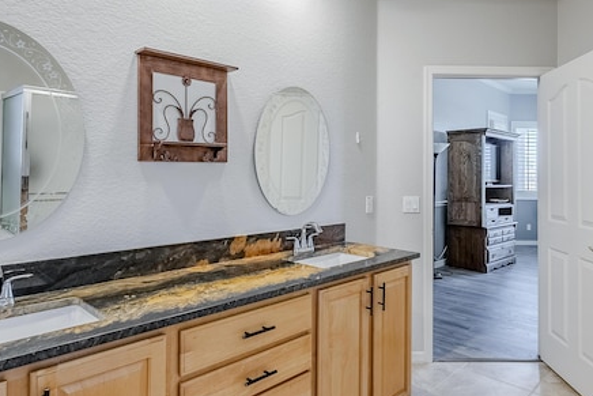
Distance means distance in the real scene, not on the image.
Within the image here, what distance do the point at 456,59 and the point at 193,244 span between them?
2.26m

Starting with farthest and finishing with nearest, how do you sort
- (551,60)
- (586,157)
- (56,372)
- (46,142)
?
(551,60) → (586,157) → (46,142) → (56,372)

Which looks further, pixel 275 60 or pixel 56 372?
pixel 275 60

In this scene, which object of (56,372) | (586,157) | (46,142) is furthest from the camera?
(586,157)

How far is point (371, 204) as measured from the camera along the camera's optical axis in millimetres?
3017

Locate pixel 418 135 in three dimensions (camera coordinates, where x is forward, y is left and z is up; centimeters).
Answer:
(304, -90, 46)

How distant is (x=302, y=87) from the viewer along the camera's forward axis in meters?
2.55

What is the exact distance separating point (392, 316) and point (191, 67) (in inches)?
63.1

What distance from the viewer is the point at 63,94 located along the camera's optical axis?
5.60ft

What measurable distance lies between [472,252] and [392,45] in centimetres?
381

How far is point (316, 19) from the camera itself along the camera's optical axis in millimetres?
2588

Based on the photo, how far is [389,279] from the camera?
224cm

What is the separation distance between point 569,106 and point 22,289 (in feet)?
9.76

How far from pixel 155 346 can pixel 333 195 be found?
1.61 metres

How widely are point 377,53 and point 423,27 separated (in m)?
0.40

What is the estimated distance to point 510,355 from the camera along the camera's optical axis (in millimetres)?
3145

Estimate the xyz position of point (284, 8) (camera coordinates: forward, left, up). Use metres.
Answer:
(2.41, 0.06, 1.09)

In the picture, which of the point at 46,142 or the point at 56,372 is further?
the point at 46,142

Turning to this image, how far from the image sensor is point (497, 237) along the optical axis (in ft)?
19.3

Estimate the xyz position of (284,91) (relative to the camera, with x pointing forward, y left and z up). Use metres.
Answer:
(2.45, 0.06, 0.61)

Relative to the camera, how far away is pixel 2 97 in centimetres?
158

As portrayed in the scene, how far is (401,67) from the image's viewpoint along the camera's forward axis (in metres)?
3.03

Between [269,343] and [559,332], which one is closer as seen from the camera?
[269,343]
